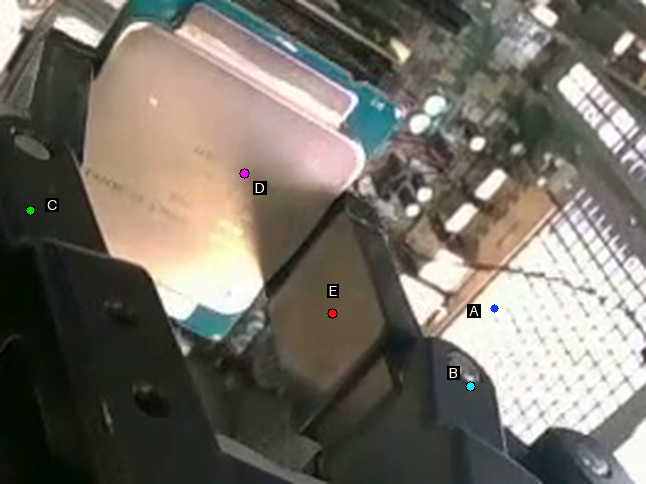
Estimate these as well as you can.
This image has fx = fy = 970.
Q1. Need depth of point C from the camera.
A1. 9.6 cm

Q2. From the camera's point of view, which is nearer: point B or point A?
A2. Point B

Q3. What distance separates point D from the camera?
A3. 14.5 cm

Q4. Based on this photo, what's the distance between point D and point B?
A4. 4.7 cm

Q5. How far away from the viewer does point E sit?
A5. 14.1 cm

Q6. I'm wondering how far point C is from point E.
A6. 5.6 cm

